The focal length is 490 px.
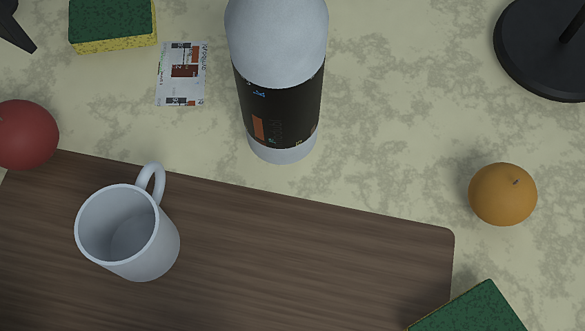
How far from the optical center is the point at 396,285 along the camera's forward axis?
1.509 feet

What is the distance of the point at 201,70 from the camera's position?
1.813 ft

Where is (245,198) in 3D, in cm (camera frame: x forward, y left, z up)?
(49.4, 4.7, -3.3)

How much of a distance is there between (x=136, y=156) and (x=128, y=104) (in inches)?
2.54

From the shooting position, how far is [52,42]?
22.39 inches

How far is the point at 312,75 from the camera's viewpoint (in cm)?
37.3

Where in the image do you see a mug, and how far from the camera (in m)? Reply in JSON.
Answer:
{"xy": [129, 228], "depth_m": 0.477}

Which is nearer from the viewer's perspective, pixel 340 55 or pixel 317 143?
pixel 317 143

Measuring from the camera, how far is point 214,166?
50.8 centimetres

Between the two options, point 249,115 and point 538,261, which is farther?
point 538,261

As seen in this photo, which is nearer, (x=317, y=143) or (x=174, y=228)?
(x=174, y=228)

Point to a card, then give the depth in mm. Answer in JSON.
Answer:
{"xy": [181, 73], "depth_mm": 551}

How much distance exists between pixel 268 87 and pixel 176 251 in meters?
0.192

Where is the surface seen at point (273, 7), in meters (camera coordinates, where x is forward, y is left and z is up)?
(0.310, 0.012, 0.100)

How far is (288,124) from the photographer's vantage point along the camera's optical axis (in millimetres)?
426

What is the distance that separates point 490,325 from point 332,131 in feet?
0.789

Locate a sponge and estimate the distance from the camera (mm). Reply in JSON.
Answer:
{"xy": [111, 25], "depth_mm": 544}

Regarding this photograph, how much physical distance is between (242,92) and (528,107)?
32.9cm

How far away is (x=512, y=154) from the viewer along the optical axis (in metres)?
0.513

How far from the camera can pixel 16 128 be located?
45.4cm
